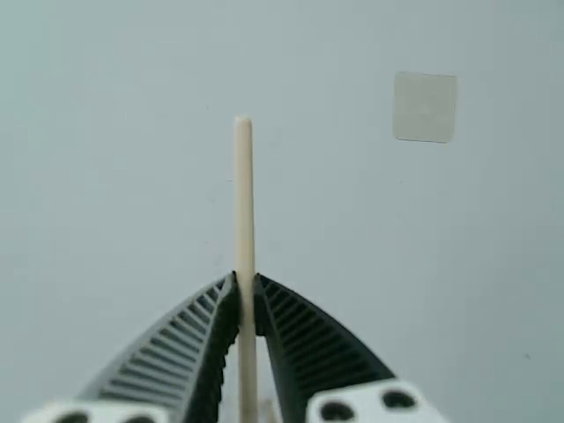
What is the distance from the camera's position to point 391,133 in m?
0.334

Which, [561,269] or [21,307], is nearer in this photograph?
[21,307]

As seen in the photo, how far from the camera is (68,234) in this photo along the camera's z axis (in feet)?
0.968

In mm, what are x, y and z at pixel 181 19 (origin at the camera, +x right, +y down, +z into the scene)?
(-75, -148, 305)

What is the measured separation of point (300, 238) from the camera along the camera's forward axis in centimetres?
32.5

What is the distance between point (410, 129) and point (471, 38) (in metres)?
0.091

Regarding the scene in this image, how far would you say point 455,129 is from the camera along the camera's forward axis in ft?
1.118

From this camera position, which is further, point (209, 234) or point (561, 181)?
point (561, 181)

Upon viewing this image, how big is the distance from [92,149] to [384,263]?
249mm

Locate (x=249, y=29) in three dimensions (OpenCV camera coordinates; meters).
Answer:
(-0.024, -0.144, 0.313)

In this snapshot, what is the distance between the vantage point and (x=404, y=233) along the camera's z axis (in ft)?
1.116

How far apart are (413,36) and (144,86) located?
0.723 feet

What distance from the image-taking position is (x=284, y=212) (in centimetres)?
32.2

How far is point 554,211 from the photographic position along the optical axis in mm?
358

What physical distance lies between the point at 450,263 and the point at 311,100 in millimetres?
184

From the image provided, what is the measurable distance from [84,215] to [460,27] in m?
0.336

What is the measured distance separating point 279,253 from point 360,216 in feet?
0.246

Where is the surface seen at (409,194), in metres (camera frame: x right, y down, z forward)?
(0.110, -0.016, 0.339)

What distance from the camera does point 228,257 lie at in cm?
31.6

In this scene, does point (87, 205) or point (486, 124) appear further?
point (486, 124)

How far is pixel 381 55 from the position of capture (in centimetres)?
32.8
